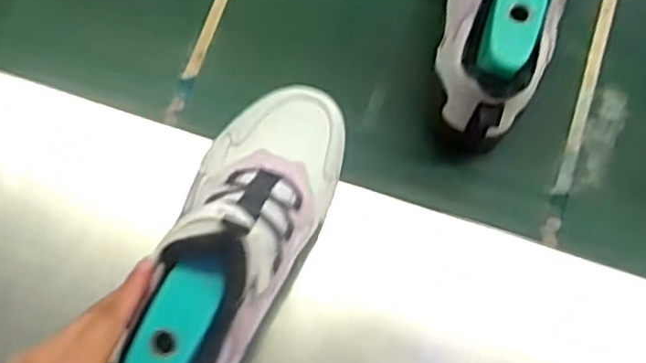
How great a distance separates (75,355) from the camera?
31.4 cm

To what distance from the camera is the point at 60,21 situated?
57.6 cm

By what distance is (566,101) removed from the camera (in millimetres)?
583

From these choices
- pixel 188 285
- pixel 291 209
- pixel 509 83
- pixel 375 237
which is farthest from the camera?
pixel 375 237

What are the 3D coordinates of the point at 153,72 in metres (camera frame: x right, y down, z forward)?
(-0.144, -0.090, 0.560)

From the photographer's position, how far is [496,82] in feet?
1.537

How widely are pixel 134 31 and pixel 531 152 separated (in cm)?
34.2

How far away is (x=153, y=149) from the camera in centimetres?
51.0

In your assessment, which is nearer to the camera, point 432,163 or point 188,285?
point 188,285

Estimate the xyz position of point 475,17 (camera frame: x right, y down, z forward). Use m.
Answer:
(0.101, -0.109, 0.493)

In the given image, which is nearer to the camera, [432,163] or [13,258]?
[13,258]

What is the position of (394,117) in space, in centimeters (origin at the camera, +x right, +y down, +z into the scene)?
(5.5, -5.0, 57.0)

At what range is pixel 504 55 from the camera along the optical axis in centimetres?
45.8

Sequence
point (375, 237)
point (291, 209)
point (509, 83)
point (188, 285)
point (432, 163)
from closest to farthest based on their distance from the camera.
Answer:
1. point (188, 285)
2. point (291, 209)
3. point (509, 83)
4. point (375, 237)
5. point (432, 163)

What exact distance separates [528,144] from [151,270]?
13.35 inches

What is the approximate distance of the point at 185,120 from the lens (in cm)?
54.7

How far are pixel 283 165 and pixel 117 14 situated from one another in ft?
0.798

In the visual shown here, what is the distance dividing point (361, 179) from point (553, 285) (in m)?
0.165

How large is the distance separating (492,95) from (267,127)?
0.150 meters

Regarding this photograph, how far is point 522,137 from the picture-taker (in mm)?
572

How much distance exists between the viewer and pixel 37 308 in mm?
452

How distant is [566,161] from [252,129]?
0.256 metres

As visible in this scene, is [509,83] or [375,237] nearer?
[509,83]
